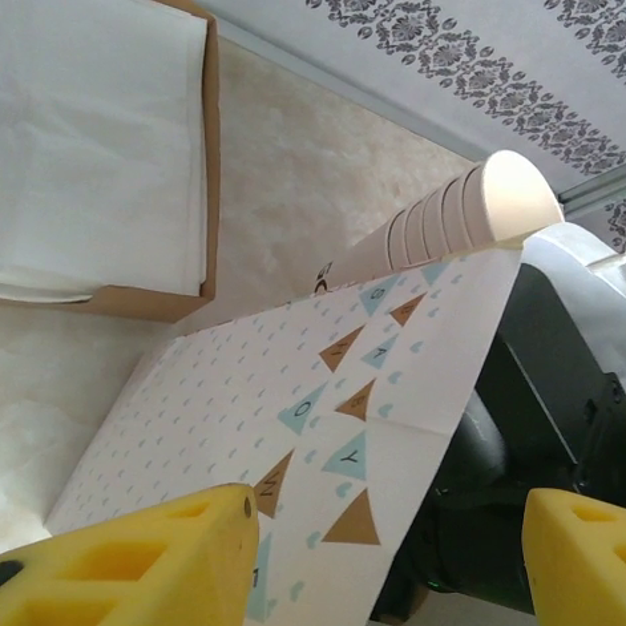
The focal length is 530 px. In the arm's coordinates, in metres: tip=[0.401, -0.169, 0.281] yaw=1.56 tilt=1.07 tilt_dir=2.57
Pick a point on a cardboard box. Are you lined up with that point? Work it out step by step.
Cardboard box: pixel (113, 299)
Going straight down, the gripper lands at: (36, 521)
Offset right in the image ≈ 0.005 m
Offset up in the image ≈ 0.117 m
Image right, in the arm's axes = (cos(yaw), sin(yaw)) = (cos(1.56), sin(1.56)) = (0.011, 1.000)
Image up, in the arm's axes = (-sin(yaw), cos(yaw)) = (-1.000, 0.011)
Move = offset right · image right + offset up · image up = 0.005 · (0.011, 1.000) + 0.117 · (-1.000, 0.011) = (-0.117, 0.006) m
Target = tip + move = (0.401, -0.169) + (-0.117, 0.006) = (0.284, -0.163) m
Length of the move = √((-0.117)² + 0.006²) = 0.117 m
Lined up (within 0.02 m)? 0.117 ≥ 0.02, so no
